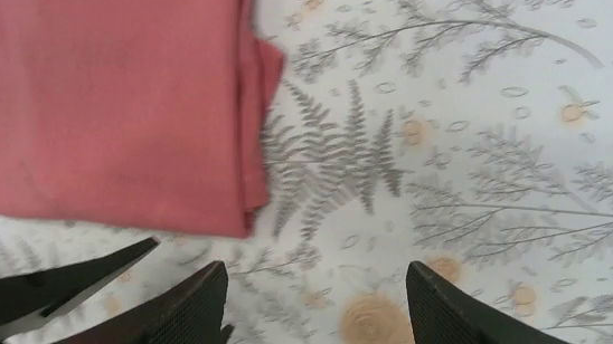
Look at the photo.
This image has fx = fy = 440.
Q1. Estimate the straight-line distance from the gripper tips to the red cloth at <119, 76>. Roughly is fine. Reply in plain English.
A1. The red cloth at <119, 76> sits 21 centimetres from the gripper's fingertips.

